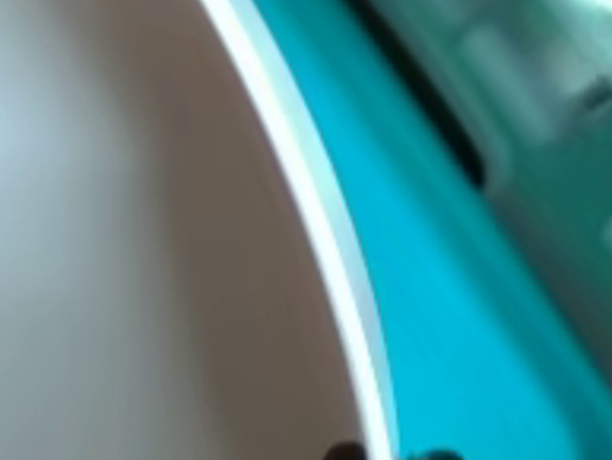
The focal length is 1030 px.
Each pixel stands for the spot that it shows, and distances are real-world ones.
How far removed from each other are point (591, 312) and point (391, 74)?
11.9 cm

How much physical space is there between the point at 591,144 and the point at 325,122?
0.10 metres

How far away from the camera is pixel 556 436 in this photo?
1.272ft

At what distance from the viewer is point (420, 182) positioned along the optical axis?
398 mm

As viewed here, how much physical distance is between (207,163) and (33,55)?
22 mm

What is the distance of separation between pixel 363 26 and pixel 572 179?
3.96 inches

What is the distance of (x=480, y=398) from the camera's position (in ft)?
1.25

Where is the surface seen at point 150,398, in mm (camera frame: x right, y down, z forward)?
(-16, 17, 111)

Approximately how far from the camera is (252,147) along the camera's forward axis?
90 mm

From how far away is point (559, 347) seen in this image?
0.40m

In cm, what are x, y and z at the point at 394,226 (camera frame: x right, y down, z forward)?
(3.5, -0.2, 39.1)

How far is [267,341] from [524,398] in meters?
0.30

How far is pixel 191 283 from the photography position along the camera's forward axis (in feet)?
0.34

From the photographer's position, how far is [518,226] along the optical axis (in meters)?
0.40

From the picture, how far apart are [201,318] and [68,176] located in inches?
0.78

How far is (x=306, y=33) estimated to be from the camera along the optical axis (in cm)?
39.9

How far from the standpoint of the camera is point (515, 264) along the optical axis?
401 mm

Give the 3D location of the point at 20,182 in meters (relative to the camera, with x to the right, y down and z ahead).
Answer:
(-0.029, -0.005, 0.109)
